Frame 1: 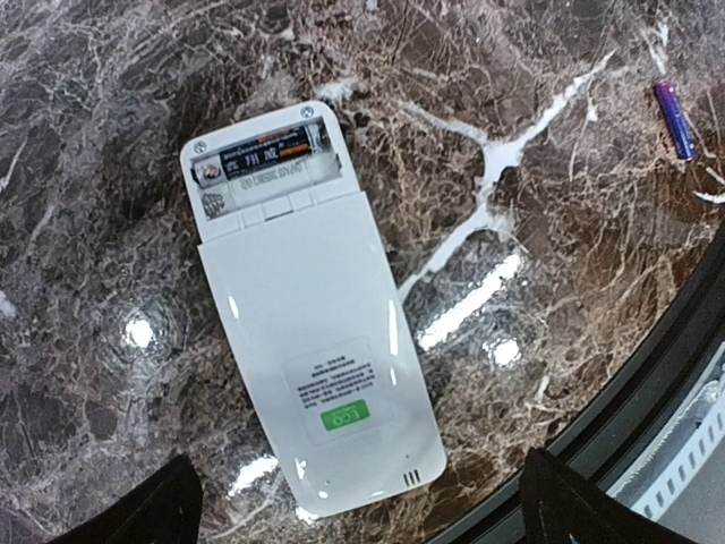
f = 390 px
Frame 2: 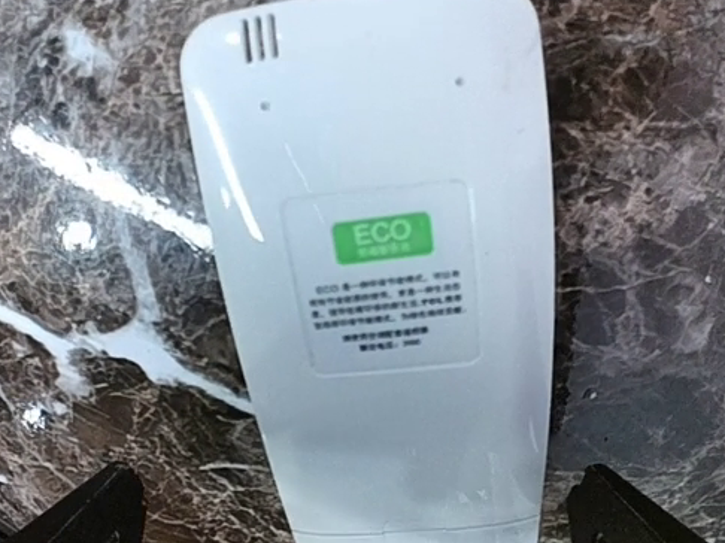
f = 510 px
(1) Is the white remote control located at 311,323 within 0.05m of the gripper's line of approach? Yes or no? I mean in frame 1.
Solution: Yes.
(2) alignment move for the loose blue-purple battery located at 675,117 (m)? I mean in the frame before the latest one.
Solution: Right 0.163m; up 0.103m.
